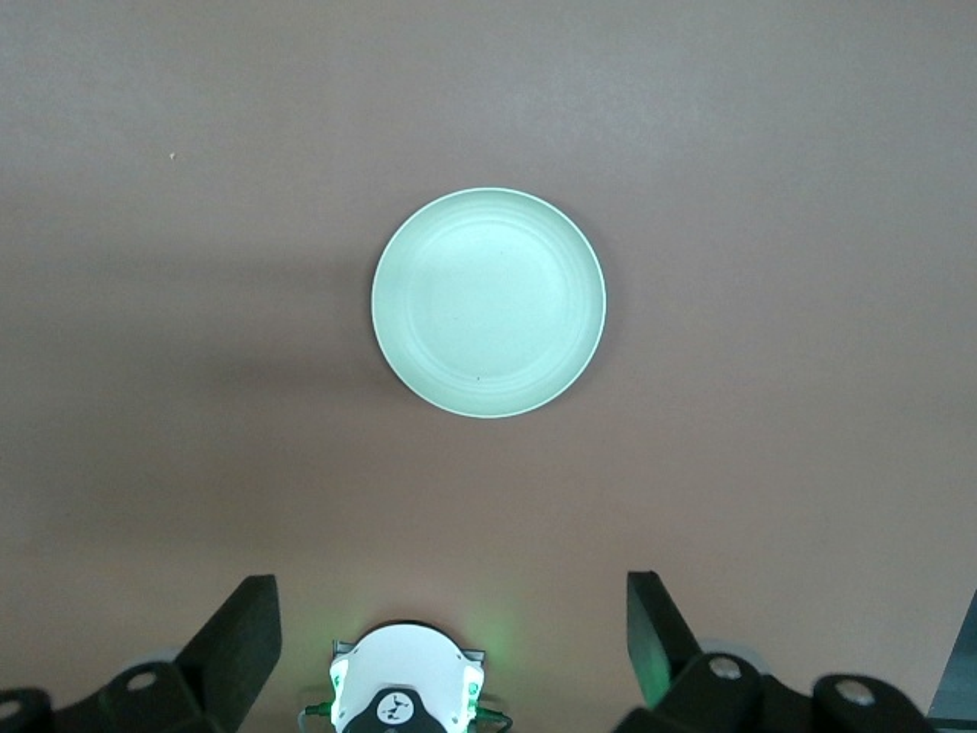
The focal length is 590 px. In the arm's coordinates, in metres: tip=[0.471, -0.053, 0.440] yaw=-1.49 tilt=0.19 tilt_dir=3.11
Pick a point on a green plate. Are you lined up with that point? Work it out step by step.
Green plate: at (489, 303)
Going straight down, the gripper lands at: (485, 296)
Gap right in the picture ≈ 0.004 m
Gap up in the picture ≈ -0.006 m
Picture right, in the arm's axes = (cos(yaw), sin(yaw)) = (cos(-1.49), sin(-1.49)) = (0.081, -0.997)
Picture up, in the arm's axes = (-sin(yaw), cos(yaw)) = (0.997, 0.081)
Move = gap right × picture right + gap up × picture up = 0.004 × (0.081, -0.997) + (-0.006) × (0.997, 0.081) = (-0.006, -0.004) m
New position = tip + move = (0.471, -0.053) + (-0.006, -0.004) = (0.465, -0.057) m
Length of the move = √((-0.006)² + (-0.004)²) = 0.007 m
Lined up (within 0.02 m)? 0.007 < 0.02, so yes
